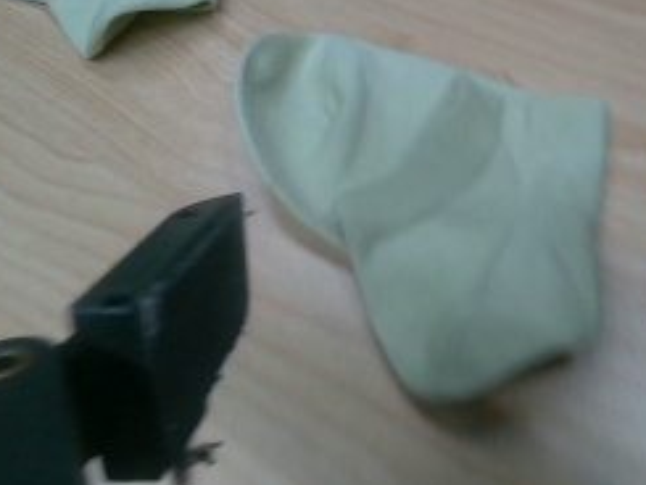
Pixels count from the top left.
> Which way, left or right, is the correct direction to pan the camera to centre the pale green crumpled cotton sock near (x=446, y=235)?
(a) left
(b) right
b
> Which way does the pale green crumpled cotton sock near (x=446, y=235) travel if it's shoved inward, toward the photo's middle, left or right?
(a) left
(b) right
a
